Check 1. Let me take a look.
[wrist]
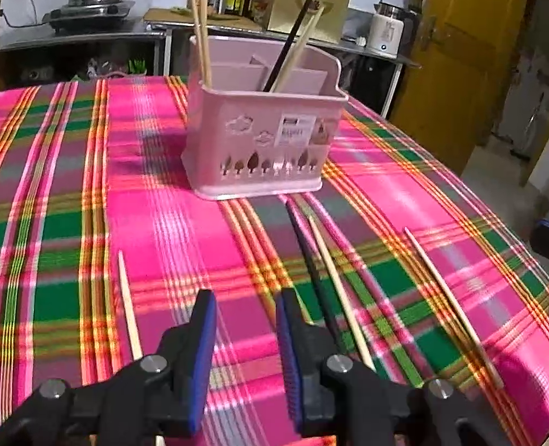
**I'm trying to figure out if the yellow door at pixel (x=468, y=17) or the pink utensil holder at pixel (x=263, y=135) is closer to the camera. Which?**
pink utensil holder

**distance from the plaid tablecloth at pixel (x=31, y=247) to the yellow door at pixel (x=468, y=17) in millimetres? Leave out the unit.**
1966

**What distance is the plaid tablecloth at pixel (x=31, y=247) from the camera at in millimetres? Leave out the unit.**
224

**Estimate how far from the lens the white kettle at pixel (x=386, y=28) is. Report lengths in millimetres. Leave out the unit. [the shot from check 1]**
1204

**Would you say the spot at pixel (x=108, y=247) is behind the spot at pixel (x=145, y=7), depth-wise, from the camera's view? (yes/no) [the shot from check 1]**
no

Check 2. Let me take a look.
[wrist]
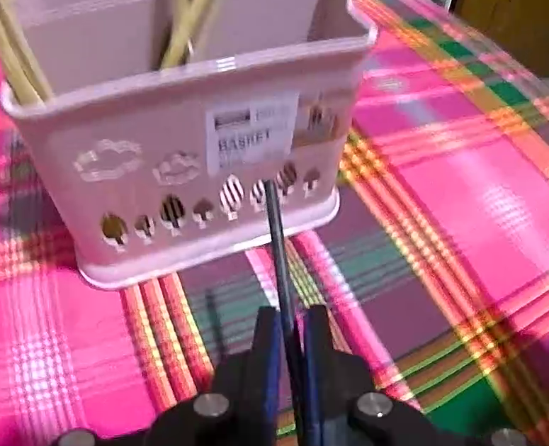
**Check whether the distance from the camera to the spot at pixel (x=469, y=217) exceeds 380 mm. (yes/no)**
no

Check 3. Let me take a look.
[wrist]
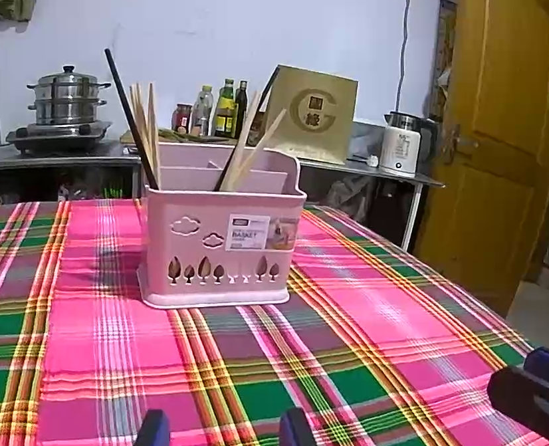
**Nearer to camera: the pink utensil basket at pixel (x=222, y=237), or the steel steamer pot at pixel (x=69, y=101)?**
pink utensil basket

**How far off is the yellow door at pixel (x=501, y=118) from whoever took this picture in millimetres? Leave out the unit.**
1633

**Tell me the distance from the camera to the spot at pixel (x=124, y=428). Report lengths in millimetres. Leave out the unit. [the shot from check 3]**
210

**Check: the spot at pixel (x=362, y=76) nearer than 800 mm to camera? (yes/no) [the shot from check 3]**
no

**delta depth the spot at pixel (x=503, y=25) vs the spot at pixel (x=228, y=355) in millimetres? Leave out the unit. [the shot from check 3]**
1182

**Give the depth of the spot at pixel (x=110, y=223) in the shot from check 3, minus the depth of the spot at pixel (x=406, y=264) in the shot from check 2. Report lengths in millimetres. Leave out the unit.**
331

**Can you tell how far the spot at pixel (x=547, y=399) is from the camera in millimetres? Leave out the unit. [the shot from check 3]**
115

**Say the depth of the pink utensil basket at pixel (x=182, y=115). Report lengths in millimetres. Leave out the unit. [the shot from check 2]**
150

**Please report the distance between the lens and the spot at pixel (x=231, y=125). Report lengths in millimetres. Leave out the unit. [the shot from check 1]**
282

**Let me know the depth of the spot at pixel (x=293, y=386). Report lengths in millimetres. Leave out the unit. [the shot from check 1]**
78

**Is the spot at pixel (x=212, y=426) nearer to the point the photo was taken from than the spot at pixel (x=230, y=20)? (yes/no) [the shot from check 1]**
yes

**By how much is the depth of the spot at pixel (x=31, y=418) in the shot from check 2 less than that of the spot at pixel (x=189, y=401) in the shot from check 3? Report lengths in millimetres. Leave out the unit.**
85

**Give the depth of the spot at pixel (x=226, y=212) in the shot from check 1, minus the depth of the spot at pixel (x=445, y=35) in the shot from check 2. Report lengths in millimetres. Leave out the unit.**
-81

